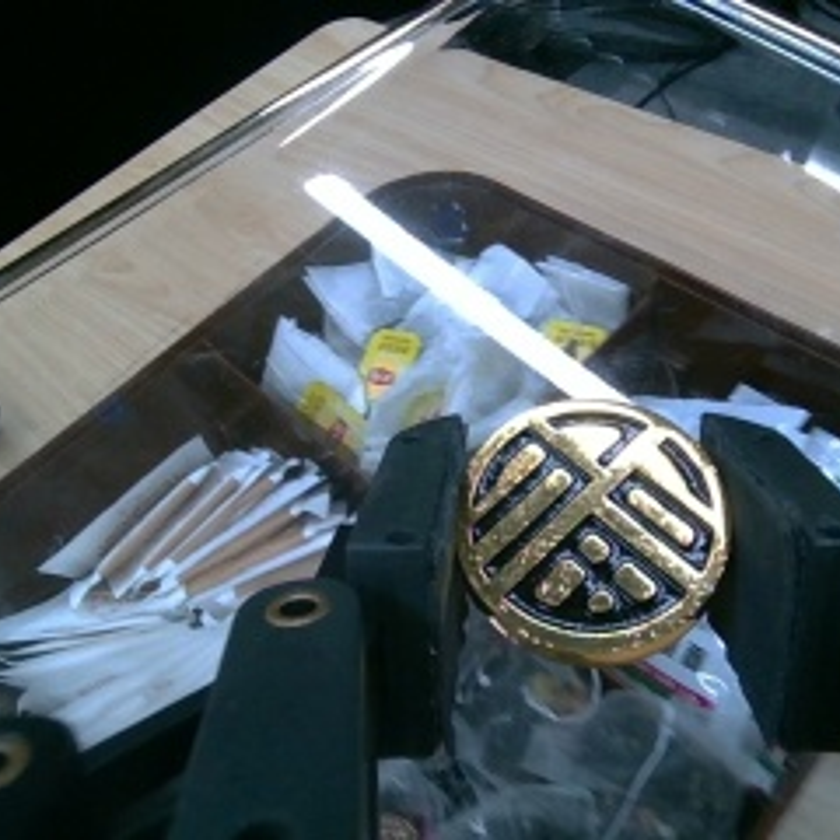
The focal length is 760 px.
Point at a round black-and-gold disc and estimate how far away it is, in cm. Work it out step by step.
Location: (593, 547)
Edges: (593, 404), (593, 663)
Apparent span = 663 - 404 = 259 px
Real span ≈ 3.2 cm
Distance = focal length × real span / apparent span = 760 × 3.2 / 259 = 9.4 cm
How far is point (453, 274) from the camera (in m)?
0.316
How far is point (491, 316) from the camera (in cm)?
28.5
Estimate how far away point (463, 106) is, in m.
0.457
